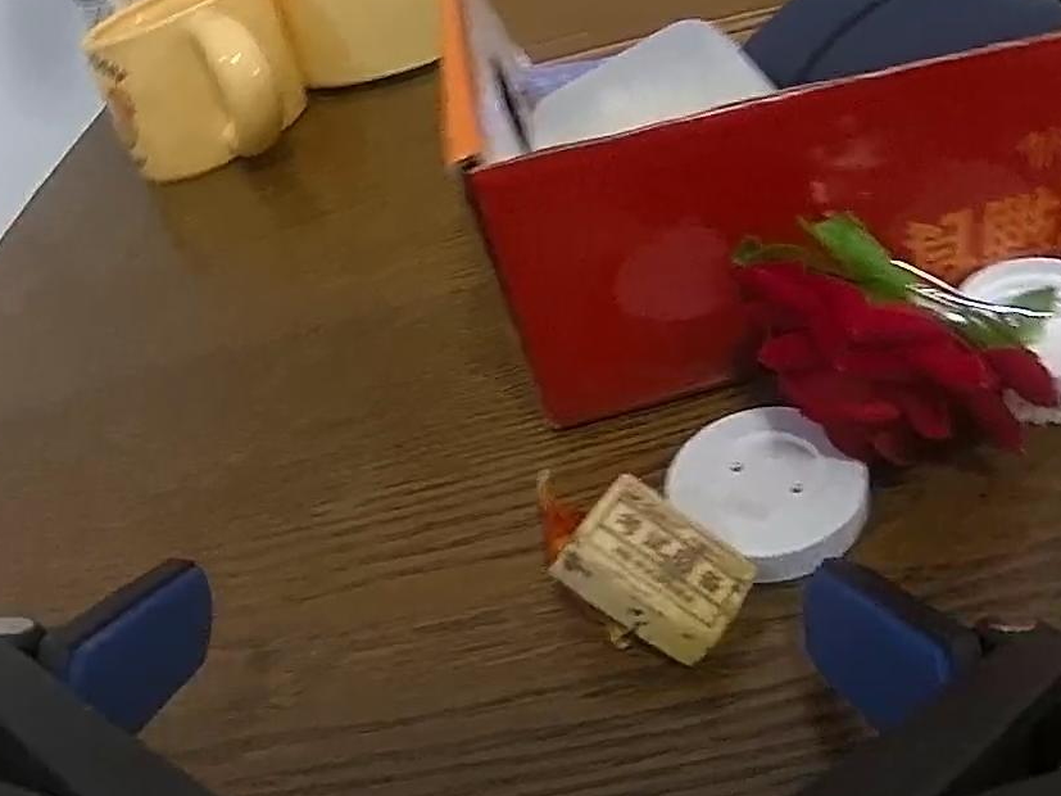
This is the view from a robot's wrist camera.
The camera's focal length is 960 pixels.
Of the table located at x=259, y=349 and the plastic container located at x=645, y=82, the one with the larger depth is the table.
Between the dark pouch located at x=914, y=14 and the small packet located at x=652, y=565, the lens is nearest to the small packet.
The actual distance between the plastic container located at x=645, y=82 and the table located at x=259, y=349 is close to 14 cm.
